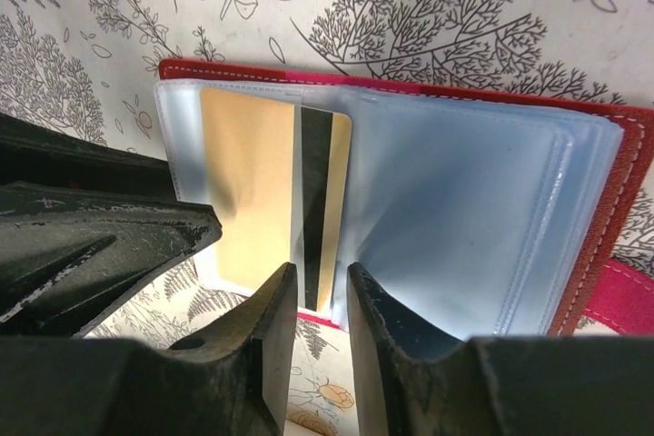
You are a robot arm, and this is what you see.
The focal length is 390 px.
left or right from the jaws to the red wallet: right
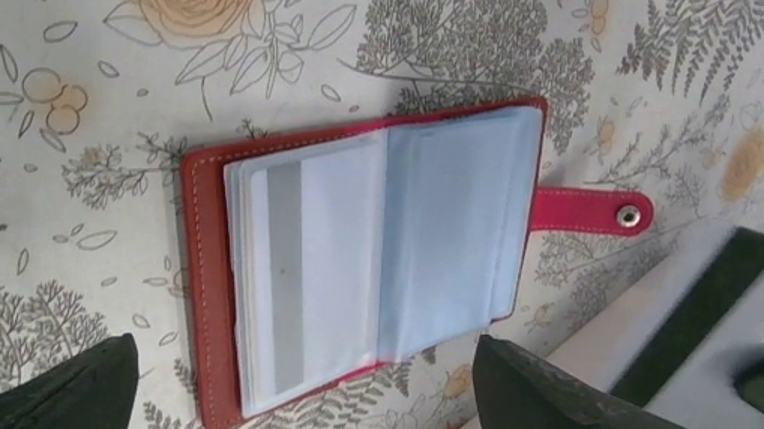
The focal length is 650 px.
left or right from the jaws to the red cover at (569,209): right
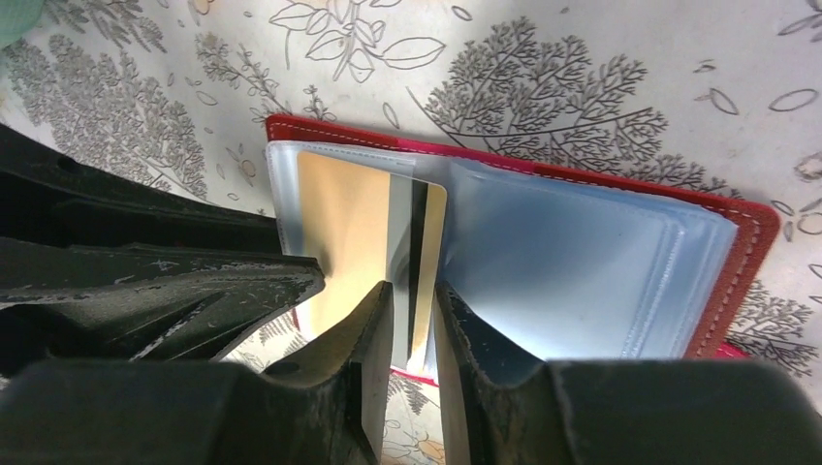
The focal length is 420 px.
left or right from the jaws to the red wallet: right
